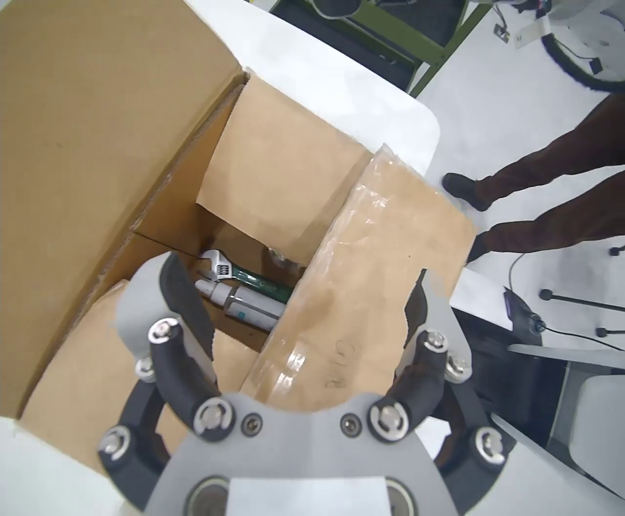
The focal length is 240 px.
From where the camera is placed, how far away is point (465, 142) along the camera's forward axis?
1185 millimetres

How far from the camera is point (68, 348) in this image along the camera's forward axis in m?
0.151

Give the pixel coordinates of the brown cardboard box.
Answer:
[98,123]

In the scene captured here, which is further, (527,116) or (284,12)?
(527,116)

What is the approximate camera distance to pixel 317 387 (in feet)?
0.560

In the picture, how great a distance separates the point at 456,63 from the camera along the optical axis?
4.122ft

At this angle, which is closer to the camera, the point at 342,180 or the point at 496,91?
the point at 342,180

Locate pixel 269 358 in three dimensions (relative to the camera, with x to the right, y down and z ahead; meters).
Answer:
(-0.024, 0.070, 0.166)

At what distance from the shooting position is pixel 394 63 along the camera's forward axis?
99.2 centimetres

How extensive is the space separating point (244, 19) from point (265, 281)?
1.436 ft

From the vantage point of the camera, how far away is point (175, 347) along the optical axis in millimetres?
73

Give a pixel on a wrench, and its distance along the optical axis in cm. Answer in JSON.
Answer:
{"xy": [244, 278], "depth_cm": 31.8}

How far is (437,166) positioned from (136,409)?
139.5 cm

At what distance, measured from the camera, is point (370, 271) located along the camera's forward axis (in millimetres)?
185

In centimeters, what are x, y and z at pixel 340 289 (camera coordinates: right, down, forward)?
(2.8, 2.2, 18.0)

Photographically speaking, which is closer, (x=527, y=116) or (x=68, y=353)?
(x=68, y=353)

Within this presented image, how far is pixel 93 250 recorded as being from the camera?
0.144 meters

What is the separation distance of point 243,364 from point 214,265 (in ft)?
0.558

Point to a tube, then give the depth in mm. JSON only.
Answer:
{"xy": [243, 306], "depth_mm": 288}

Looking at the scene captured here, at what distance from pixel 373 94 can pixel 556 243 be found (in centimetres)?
87.8
